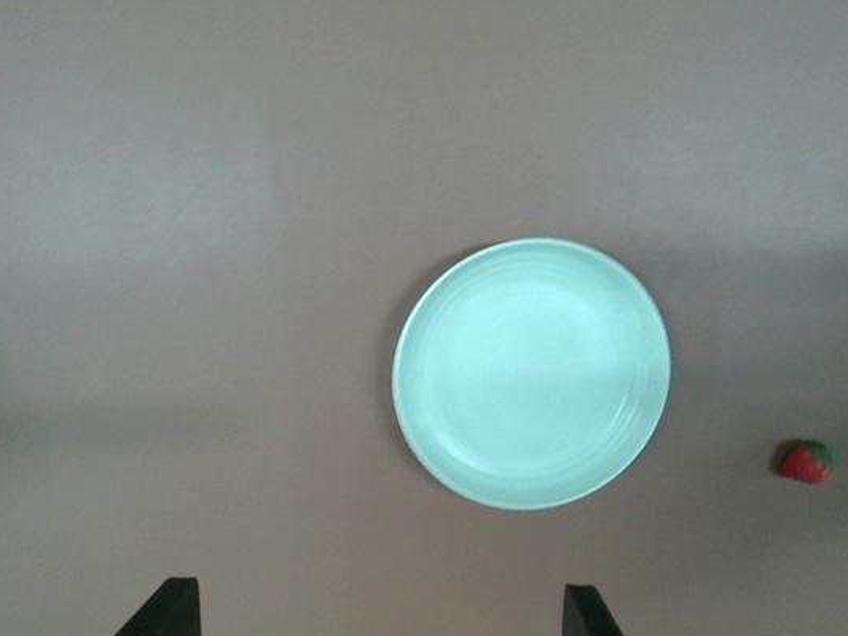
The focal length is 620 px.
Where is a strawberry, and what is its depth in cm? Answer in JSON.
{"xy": [807, 461], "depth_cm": 46.6}
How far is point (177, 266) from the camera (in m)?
0.441
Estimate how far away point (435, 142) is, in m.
0.425
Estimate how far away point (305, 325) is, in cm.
45.4
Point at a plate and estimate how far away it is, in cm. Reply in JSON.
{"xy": [531, 376], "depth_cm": 46.4}
